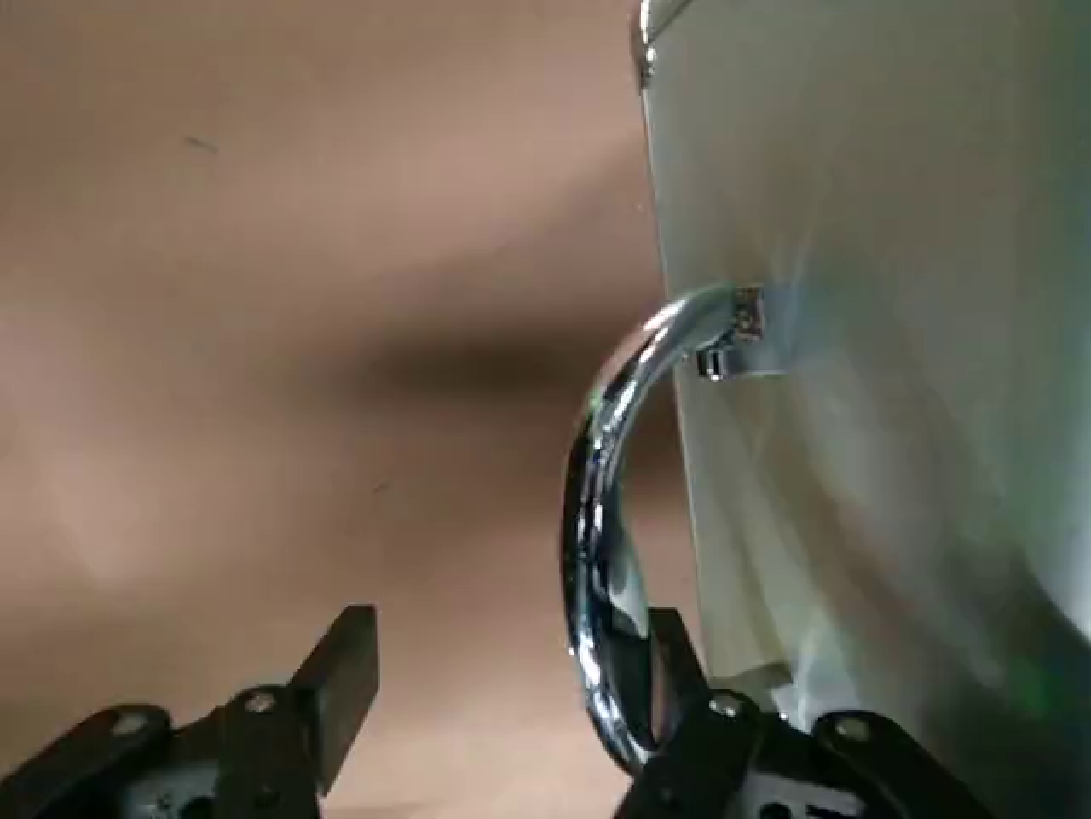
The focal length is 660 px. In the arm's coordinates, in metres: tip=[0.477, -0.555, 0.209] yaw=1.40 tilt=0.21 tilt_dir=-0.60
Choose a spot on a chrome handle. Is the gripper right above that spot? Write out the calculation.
Chrome handle: pixel (703, 323)
Where the gripper would land: (573, 392)
Offset right in the image ≈ 0.043 m
Offset up in the image ≈ 0.069 m
Image right, in the arm's axes = (cos(yaw), sin(yaw)) = (cos(1.40), sin(1.40)) = (0.170, 0.985)
Image up, in the arm's axes = (-sin(yaw), cos(yaw)) = (-0.985, 0.170)
Move = offset right × image right + offset up × image up = 0.043 × (0.170, 0.985) + 0.069 × (-0.985, 0.170) = (-0.061, 0.054) m
New position = tip + move = (0.477, -0.555) + (-0.061, 0.054) = (0.416, -0.501) m
Distance to move = √((-0.061)² + 0.054²) = 0.081 m
Lined up (within 0.02 m)? 0.081 ≥ 0.02, so no
